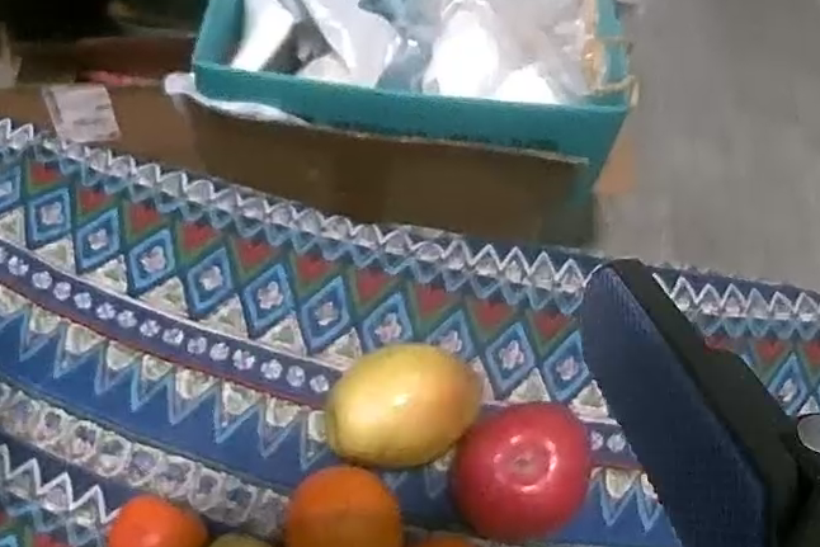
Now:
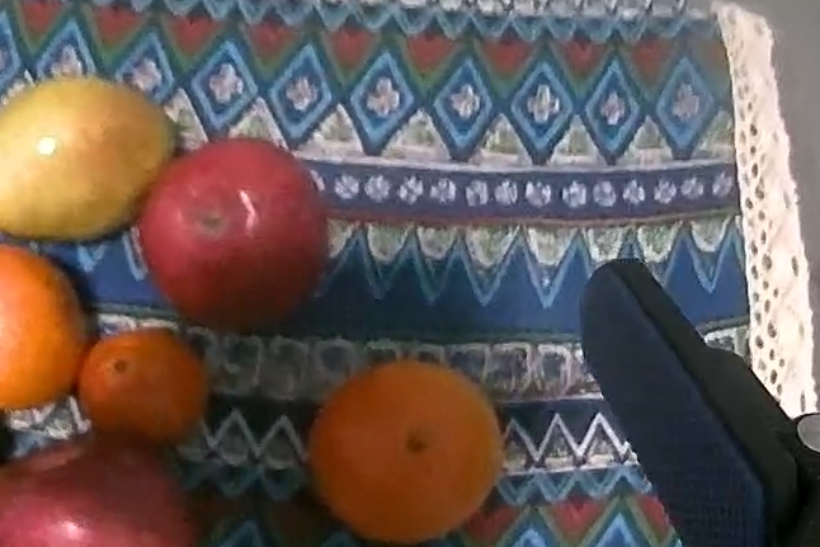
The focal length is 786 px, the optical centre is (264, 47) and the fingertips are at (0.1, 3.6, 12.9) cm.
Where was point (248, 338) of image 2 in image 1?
out of view
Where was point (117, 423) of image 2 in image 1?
out of view
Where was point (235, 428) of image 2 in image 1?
out of view
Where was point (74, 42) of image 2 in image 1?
[396, 310]
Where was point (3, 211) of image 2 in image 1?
[362, 443]
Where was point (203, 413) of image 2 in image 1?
out of view
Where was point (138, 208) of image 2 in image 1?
[456, 448]
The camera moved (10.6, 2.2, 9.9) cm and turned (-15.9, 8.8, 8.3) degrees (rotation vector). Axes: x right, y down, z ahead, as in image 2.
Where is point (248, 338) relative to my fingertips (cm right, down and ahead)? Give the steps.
Same point in image 1: out of view, so can't triangulate
Depth by eye ≈ 30.1 cm
Right of the camera ≈ -0.6 cm
Down from the camera ≈ 11.7 cm
From the fingertips = (right, down, depth) - fingertips = (-0.6, 11.7, 30.1) - (0.1, 3.6, 12.9) = (-0.7, 8.1, 17.2) cm
Would the fingertips close on that exact spot? no
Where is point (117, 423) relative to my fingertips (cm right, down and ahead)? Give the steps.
Same point in image 1: out of view, so can't triangulate
Depth by eye ≈ 25.0 cm
Right of the camera ≈ -5.2 cm
Down from the camera ≈ 13.2 cm
From the fingertips = (right, down, depth) - fingertips = (-5.2, 13.2, 25.0) - (0.1, 3.6, 12.9) = (-5.3, 9.6, 12.1) cm
Would the fingertips close on that exact spot? no
